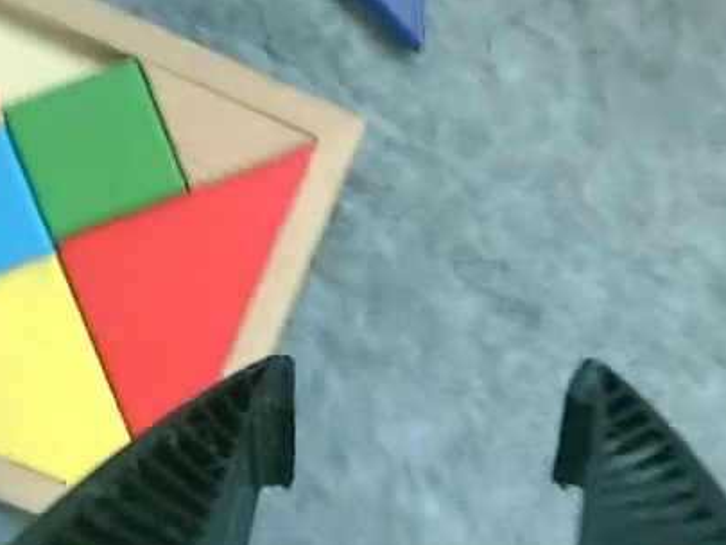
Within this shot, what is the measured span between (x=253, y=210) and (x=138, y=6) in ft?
0.205

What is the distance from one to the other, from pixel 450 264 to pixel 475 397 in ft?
0.116

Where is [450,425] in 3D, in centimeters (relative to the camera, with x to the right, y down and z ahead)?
(2.3, 4.0, 21.5)

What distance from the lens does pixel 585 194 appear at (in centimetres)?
22.1

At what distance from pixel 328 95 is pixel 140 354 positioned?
82 millimetres

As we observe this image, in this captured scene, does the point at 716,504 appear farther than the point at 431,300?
No

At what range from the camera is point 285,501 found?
0.210 metres

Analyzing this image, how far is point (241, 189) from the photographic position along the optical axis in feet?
0.660

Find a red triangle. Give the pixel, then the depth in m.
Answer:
(190, 269), 0.199 m

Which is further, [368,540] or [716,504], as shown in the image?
[368,540]

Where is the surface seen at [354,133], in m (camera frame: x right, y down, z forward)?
(-0.002, -0.036, 0.206)

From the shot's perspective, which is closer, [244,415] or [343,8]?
[244,415]

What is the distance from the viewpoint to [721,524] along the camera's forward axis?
92mm

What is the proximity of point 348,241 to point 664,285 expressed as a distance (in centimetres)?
8.7

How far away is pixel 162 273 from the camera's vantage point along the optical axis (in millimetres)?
198

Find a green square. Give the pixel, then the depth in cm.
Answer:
[94,146], 19.6 cm

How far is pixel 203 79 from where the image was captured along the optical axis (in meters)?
0.201

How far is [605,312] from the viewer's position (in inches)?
8.69

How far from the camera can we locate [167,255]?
0.652 ft
